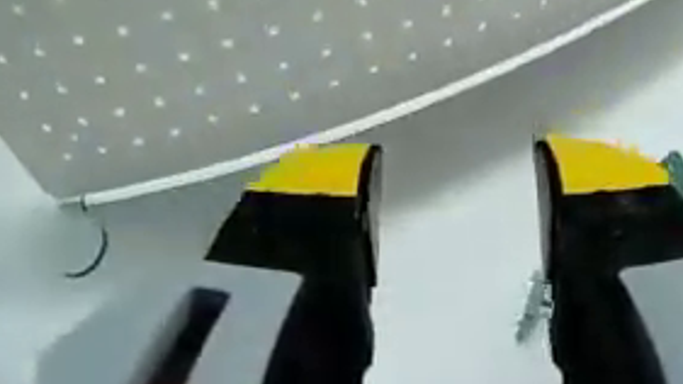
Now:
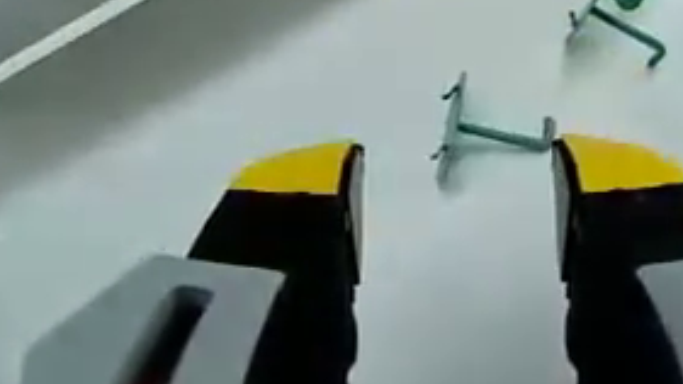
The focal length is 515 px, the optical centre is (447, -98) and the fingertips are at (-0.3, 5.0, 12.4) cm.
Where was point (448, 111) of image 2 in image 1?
[531, 290]
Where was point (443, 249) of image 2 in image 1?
out of view
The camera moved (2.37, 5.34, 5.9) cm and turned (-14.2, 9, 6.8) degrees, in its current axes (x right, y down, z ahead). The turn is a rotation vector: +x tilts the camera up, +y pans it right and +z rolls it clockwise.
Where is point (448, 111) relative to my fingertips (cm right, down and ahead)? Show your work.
Match in image 1: (531, 290)
Lens distortion: too large to triangulate
Depth ≈ 18.9 cm
Right of the camera ≈ 0.0 cm
Down from the camera ≈ 8.1 cm
Offset = (right, down, depth) − fingertips = (0.0, 8.1, 18.9) − (-0.3, 5.0, 12.4) = (0.3, 3.1, 6.5) cm
If I closed now, would that point be between the fingertips? no
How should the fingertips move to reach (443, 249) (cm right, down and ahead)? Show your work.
Match in image 1: out of view, so can't triangulate
Depth ≈ 15.2 cm
Right of the camera ≈ -0.2 cm
Down from the camera ≈ 12.2 cm
Offset = (right, down, depth) − fingertips = (-0.2, 12.2, 15.2) − (-0.3, 5.0, 12.4) = (0.1, 7.2, 2.8) cm
If I closed now, would that point be between the fingertips? no
